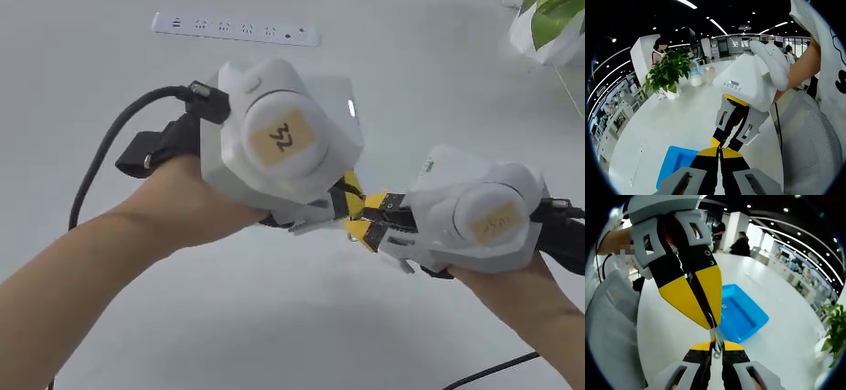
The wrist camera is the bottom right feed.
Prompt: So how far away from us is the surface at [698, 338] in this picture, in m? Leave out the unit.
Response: 0.191

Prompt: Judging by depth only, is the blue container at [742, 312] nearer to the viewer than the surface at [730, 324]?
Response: No.

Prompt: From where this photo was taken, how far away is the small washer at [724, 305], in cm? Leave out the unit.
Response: 28.7

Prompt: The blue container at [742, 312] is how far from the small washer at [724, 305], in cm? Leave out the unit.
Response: 6.2

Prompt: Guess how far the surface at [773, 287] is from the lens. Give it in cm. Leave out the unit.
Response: 49.3

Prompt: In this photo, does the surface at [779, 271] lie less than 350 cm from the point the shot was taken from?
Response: Yes.

